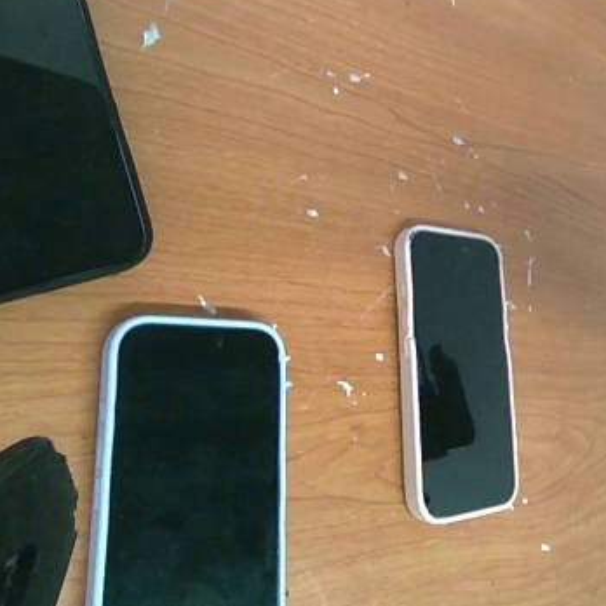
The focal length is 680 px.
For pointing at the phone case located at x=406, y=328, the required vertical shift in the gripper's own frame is down.
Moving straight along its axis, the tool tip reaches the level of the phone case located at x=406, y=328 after 9.0 inches.
